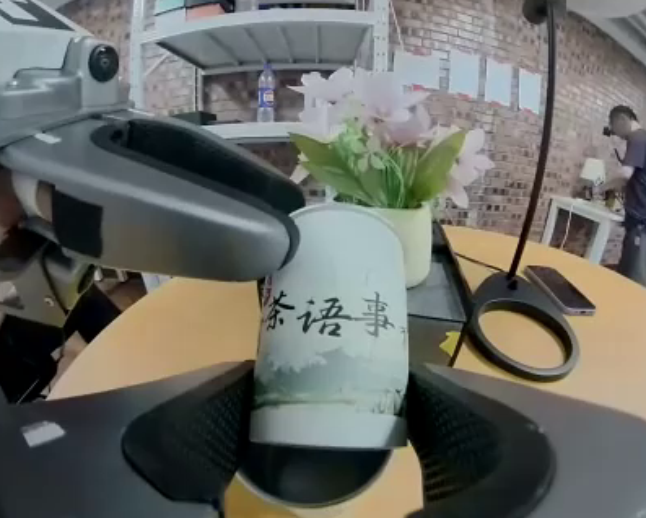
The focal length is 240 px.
foreground pick, the point at 347,307 vs the point at 134,57: point at 347,307
which nearer the point at 170,48 or the point at 474,253: point at 474,253
extra camera distance the point at 228,126 compared to the point at 285,359 (cm): 69.6
camera range to the point at 223,284 (cm): 35.7
the point at 285,359 distance from the point at 223,284 (cm): 31.3
